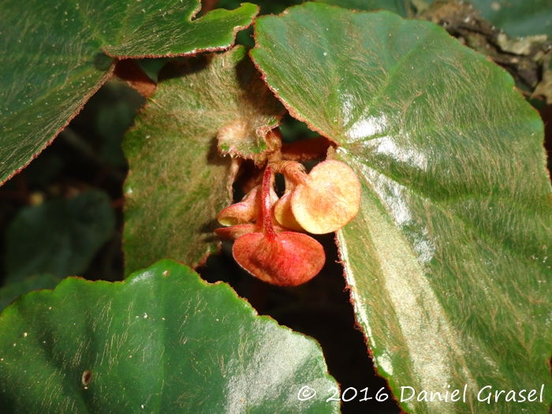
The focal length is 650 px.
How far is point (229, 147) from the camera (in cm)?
12.8
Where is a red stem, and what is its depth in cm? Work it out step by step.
Location: (267, 204)
Edge pixels: (266, 165), (269, 239)
Span in pixels = √((269 - 266)² + (239 - 165)²) = 74 px
Physical span ≈ 1.3 cm
Depth = focal length · physical span / span in pixels = 650 · 1.3 / 74 = 11.4 cm
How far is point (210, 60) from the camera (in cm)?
13.2
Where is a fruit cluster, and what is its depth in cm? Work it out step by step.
Location: (290, 219)
Edge pixels: (240, 263), (350, 169)
Span in pixels = √((350 - 240)² + (263 - 169)²) = 145 px
Physical span ≈ 2.6 cm
Depth = focal length · physical span / span in pixels = 650 · 2.6 / 145 = 11.7 cm
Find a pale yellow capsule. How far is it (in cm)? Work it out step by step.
Location: (326, 198)
Edge pixels: (303, 228), (350, 167)
Span in pixels = √((350 - 303)² + (228 - 167)²) = 77 px
Physical span ≈ 1.3 cm
Depth = focal length · physical span / span in pixels = 650 · 1.3 / 77 = 11.0 cm
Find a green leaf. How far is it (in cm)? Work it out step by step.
Location: (192, 157)
Edge pixels: (127, 274), (242, 46)
Span in pixels = √((242 - 127)² + (274 - 46)²) = 255 px
Physical span ≈ 5.5 cm
Depth = focal length · physical span / span in pixels = 650 · 5.5 / 255 = 14.0 cm
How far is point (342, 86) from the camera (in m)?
0.124
